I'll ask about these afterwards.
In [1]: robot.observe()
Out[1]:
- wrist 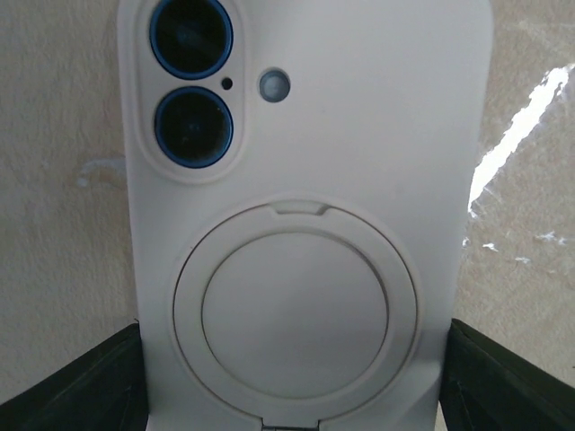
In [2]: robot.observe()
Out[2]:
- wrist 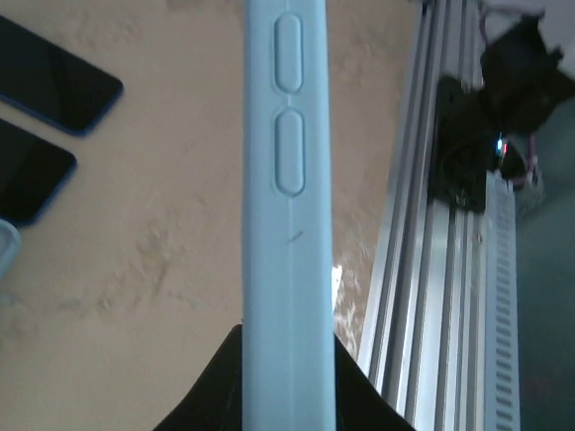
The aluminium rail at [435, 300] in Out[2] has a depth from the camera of 382 mm.
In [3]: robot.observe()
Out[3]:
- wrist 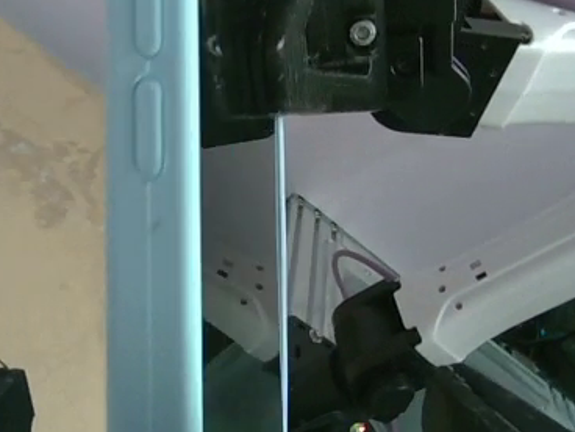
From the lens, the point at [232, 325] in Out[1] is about 77 mm away.
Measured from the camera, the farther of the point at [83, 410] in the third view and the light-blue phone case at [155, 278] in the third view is the point at [83, 410] in the third view.
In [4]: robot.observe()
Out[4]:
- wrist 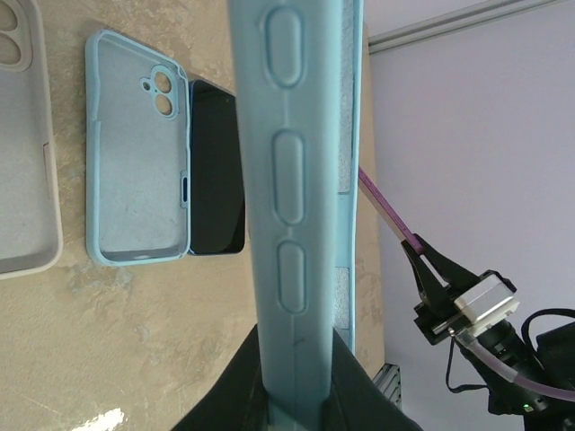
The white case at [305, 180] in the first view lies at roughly 71 mm from the camera.
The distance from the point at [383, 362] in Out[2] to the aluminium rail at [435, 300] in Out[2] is 86 mm.
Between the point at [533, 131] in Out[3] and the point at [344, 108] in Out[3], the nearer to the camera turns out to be the point at [344, 108] in Out[3].
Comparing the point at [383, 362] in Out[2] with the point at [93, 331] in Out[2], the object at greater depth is the point at [383, 362] in Out[2].
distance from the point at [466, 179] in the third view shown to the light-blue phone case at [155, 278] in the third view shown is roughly 766 mm
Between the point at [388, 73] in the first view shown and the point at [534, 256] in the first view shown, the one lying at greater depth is the point at [534, 256] in the first view shown.
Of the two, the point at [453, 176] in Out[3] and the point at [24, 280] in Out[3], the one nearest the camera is the point at [24, 280] in Out[3].
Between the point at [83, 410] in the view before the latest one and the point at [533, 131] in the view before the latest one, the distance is 598 mm.
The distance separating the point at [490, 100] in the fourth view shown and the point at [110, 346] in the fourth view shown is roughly 751 mm.
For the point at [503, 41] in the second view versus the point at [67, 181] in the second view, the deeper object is the point at [503, 41] in the second view.
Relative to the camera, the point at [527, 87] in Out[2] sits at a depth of 356 mm.
